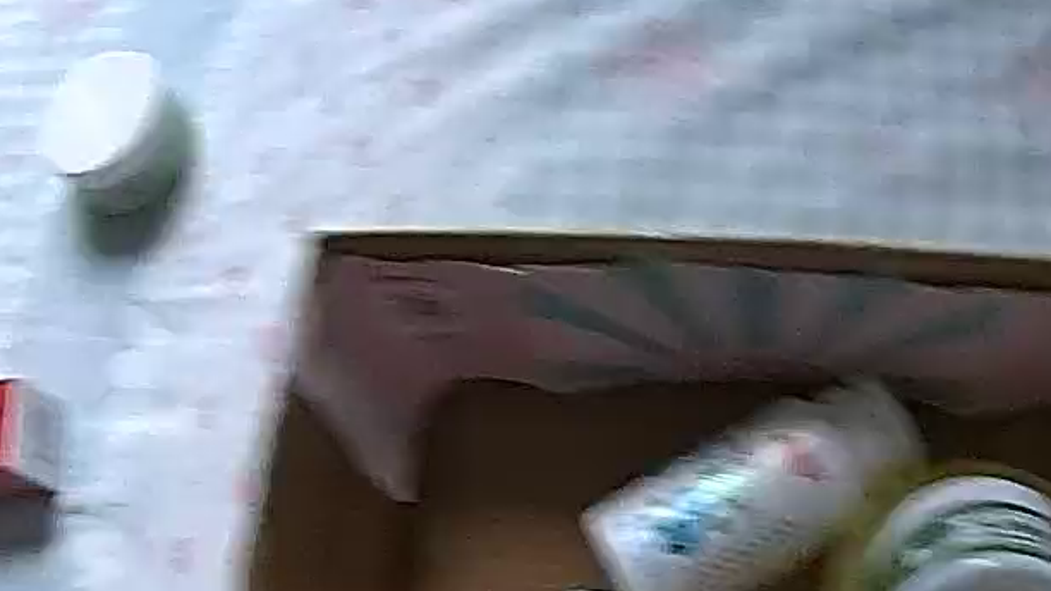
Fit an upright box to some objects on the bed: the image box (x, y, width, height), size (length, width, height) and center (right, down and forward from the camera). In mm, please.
- white round container: [41, 50, 150, 163]; [70, 64, 35]; [-194, -80, 476] mm

